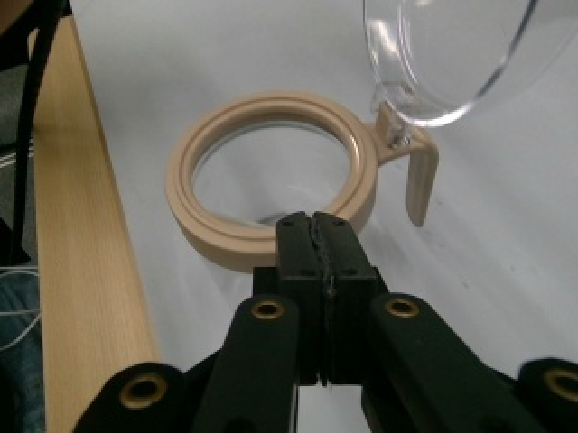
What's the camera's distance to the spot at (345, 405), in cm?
18.2 cm
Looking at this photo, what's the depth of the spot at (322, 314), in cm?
7.8 cm
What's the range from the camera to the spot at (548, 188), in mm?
234 mm
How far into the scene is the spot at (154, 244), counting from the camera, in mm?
239 mm
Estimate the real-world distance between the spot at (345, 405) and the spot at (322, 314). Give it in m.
0.125 m
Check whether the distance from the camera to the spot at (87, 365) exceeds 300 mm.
no
